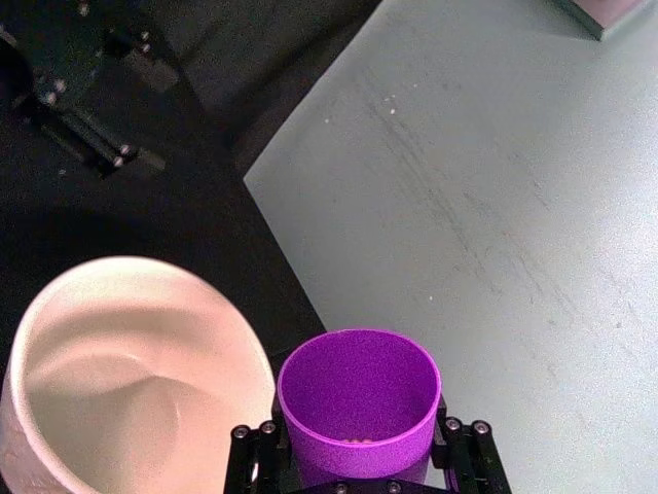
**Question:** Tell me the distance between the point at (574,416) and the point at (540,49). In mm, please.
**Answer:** 572 millimetres

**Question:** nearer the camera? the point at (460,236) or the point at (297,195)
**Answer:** the point at (460,236)

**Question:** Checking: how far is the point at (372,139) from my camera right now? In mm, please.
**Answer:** 783 millimetres

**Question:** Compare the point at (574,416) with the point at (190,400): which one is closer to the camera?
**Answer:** the point at (190,400)

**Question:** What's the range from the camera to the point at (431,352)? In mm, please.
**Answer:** 713 millimetres

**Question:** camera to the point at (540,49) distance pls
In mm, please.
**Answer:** 644 millimetres

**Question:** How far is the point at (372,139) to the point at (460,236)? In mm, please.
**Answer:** 252 millimetres

